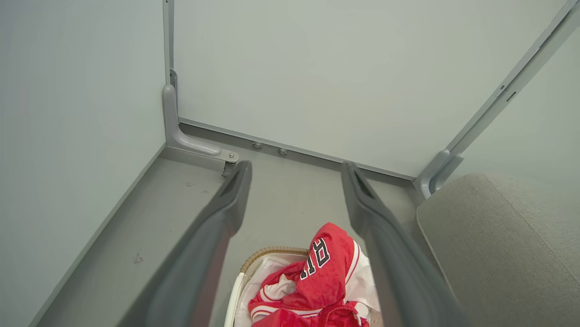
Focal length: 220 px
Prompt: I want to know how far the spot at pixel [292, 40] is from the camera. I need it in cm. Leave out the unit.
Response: 58.4

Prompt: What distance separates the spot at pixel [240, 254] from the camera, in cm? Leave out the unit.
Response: 53.8

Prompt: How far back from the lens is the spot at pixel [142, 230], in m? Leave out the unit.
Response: 0.510

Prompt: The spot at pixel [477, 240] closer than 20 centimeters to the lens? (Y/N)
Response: N.

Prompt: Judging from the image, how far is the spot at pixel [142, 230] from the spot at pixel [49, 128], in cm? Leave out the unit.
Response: 33.4

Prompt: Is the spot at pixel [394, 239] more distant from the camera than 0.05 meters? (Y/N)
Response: Y.

